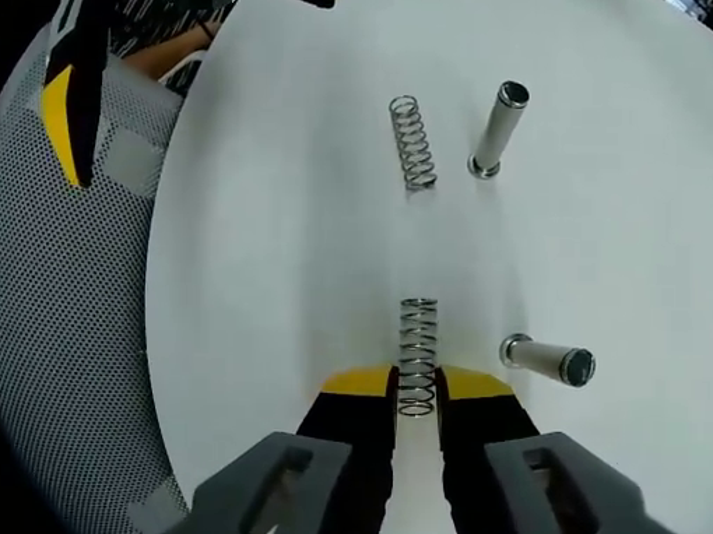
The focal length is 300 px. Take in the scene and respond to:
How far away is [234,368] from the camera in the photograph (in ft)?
0.452

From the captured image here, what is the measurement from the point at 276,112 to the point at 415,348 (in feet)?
0.539

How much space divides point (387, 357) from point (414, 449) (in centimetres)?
4.6

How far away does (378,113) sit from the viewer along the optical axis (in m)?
0.157

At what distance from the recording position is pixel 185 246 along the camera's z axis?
16.1cm

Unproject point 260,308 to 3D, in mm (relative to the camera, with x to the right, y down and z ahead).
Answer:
(-48, 21, 142)

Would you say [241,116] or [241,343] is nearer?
[241,343]

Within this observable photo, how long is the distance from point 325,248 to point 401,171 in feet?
0.182

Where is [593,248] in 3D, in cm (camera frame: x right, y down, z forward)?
(12.3, -0.8, 11.9)

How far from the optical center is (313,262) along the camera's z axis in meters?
0.143

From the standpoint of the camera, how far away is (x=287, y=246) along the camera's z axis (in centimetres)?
14.7

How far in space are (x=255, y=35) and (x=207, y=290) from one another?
0.234 meters

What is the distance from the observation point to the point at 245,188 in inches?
6.35

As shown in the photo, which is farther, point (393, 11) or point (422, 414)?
point (393, 11)

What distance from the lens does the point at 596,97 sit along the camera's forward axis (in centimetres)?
13.8

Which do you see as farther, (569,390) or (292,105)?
(292,105)

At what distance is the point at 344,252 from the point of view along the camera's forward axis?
0.142m
